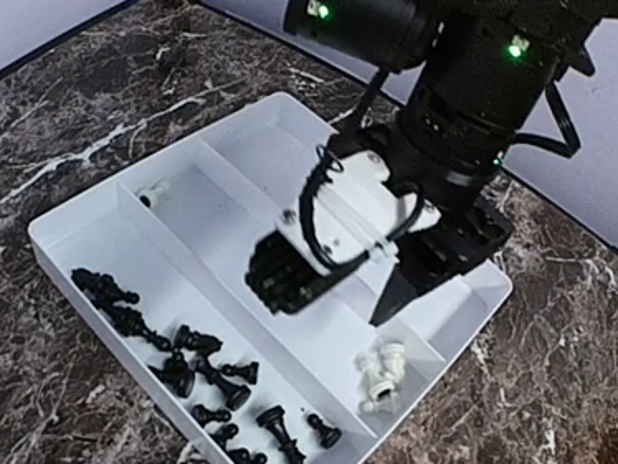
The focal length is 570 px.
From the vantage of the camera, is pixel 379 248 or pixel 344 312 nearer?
pixel 379 248

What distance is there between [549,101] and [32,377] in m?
0.345

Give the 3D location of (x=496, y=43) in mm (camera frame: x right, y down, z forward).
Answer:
(82, -81, 228)

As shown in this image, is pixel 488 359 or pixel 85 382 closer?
pixel 85 382

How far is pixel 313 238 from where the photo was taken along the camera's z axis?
253 mm

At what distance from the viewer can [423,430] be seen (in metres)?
0.378

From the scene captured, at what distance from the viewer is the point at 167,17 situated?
0.615 m

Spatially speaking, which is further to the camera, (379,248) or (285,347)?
(285,347)

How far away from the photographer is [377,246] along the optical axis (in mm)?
257

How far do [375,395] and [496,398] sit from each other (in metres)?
0.106

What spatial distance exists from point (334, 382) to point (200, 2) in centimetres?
50.3

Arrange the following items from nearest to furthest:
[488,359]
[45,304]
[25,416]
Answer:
[25,416], [45,304], [488,359]

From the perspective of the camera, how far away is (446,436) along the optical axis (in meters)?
0.379

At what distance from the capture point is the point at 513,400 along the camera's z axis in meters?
0.413

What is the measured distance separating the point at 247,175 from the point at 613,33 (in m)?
0.400

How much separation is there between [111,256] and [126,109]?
0.172 meters

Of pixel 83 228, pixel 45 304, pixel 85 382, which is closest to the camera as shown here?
pixel 85 382

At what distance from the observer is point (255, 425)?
0.346 m

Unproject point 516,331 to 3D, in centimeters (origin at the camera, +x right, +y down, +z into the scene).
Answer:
(17.7, 7.9, 45.6)

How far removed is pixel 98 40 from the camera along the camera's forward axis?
56.0 centimetres

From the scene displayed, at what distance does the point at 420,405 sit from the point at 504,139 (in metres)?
0.211

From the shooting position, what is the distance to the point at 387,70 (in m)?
0.254

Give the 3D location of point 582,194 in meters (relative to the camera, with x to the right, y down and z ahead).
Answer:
(0.324, -0.051, 0.621)
